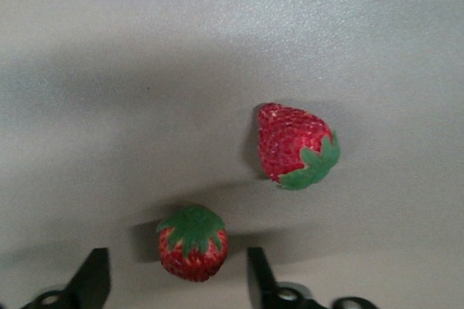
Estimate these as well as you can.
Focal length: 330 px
1. Let's figure out how wide the strawberry at (299, 151) is. Report lengths in inches. Reply in plain English.
Around 1.2 inches, I'd say.
2. the depth at the strawberry at (299, 151)? Report lengths in inches. Reply in plain English.
About 4.9 inches from the camera.
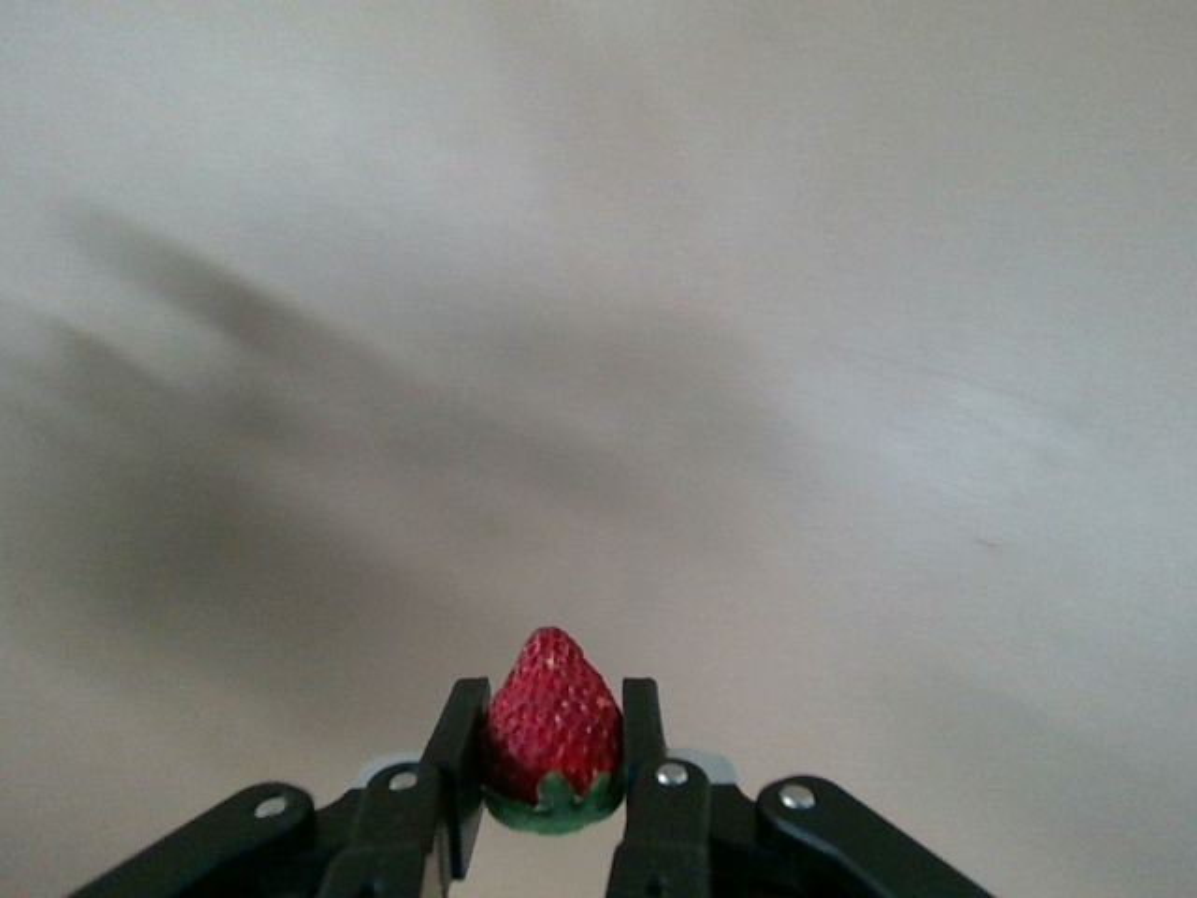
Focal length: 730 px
3. the depth at the strawberry? Report lengths in inches. Reply in plain English.
About 5.3 inches from the camera.
